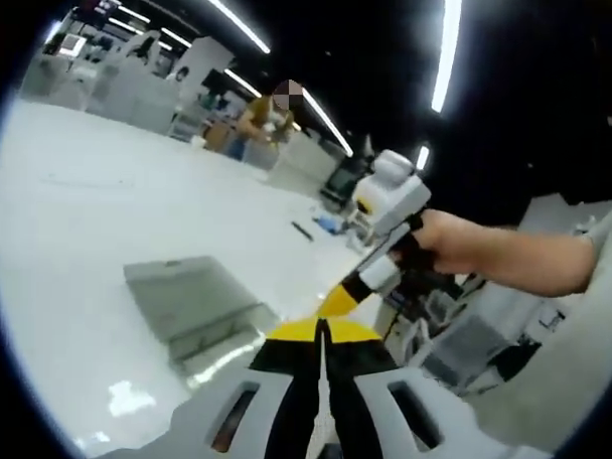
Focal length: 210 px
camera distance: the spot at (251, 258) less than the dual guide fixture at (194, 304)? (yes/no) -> No.
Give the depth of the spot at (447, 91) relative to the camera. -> Looks like 152.8 cm.
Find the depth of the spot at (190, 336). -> That's 17.8 cm.
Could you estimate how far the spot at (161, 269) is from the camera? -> 24.3 cm, roughly.
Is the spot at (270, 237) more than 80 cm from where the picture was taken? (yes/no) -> No.
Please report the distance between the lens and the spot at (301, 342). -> 8.1 cm, roughly.
